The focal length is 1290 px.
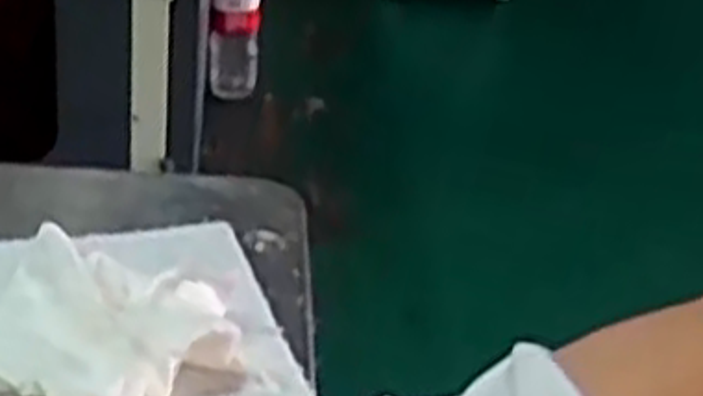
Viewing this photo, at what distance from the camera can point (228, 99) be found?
253.5 centimetres

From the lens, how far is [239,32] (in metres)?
2.39

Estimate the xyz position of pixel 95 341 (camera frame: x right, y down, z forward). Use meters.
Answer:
(-0.092, 0.051, 0.453)

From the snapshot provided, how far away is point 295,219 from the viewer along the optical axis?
0.63 metres

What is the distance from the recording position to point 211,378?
18.88 inches

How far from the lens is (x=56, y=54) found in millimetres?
1690

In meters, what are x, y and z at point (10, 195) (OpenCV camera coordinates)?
(-0.166, -0.002, 0.613)

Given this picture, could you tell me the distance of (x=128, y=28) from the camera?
167.6 cm

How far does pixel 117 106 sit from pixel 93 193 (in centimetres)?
117.0

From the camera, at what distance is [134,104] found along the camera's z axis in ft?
5.65

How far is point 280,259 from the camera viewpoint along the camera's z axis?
1.938 ft

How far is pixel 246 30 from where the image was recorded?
238.8 cm

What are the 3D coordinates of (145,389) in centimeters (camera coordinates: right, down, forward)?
(-7.3, 6.8, 44.8)
